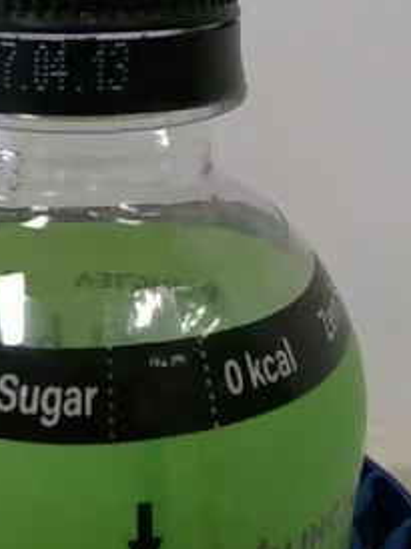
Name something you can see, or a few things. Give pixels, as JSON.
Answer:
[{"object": "green bottle", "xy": [99, 535]}]

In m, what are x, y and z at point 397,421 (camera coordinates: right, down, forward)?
(0.084, 0.064, 0.375)

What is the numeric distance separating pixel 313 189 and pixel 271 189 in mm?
18

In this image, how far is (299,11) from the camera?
32.6cm

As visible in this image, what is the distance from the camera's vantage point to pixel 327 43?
329 millimetres

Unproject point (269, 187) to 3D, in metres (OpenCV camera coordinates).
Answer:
(0.028, -0.039, 0.351)

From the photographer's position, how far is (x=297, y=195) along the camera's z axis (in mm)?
350

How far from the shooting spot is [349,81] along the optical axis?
1.091 feet

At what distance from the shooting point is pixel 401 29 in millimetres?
324

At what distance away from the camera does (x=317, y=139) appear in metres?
0.342

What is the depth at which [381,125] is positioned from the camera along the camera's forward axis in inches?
13.24

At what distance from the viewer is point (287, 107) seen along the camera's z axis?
0.339 metres
